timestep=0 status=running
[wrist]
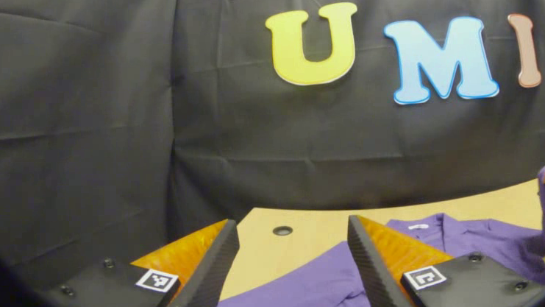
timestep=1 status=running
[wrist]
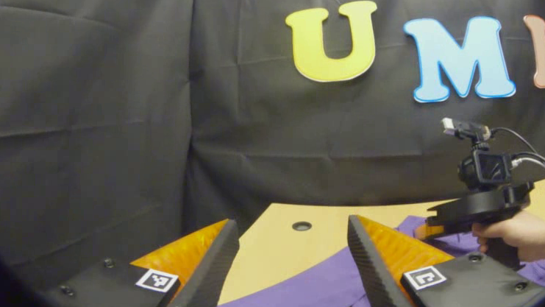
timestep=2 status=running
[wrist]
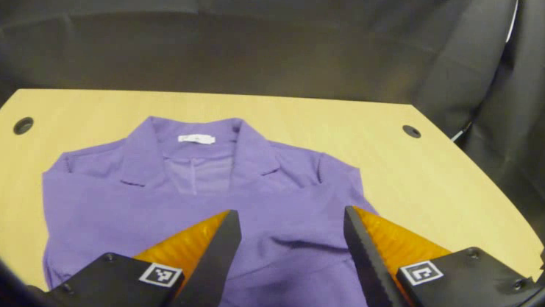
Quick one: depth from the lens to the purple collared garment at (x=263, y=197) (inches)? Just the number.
11.2
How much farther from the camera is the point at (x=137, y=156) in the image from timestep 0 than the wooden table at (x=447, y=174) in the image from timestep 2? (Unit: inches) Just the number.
17.2
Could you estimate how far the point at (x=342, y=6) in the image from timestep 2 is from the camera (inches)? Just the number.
14.5
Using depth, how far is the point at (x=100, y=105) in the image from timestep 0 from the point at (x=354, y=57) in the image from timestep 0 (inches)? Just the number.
35.5
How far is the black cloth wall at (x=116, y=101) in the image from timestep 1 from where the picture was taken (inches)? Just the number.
27.0
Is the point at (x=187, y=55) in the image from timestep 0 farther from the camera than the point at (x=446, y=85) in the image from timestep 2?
Yep.
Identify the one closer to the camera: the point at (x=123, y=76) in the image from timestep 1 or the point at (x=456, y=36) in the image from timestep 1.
point at (x=456, y=36) in the image from timestep 1
